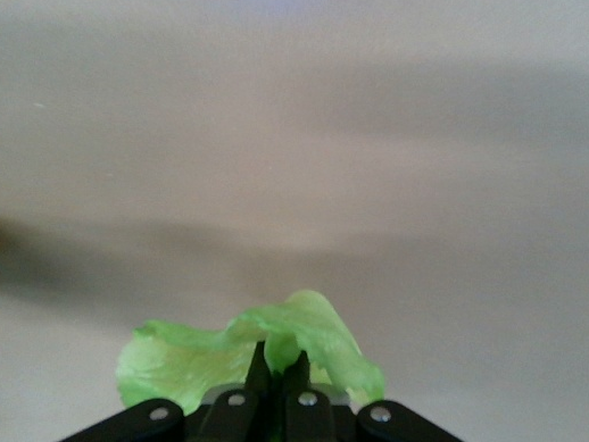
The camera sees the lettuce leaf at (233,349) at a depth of 6.3 inches.
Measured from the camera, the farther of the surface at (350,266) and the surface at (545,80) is the surface at (350,266).
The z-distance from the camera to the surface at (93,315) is 9.6 inches.
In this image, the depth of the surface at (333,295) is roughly 9.2 inches.
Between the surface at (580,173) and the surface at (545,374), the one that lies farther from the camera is the surface at (545,374).
